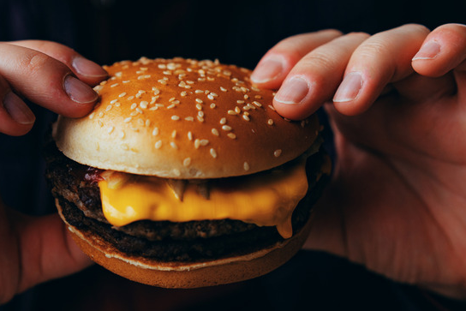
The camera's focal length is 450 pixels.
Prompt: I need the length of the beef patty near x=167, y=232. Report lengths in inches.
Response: Around 3.8 in

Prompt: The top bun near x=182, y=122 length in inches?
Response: Around 3.8 in

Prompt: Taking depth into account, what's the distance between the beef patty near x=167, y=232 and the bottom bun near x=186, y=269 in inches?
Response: Around 0.6 in

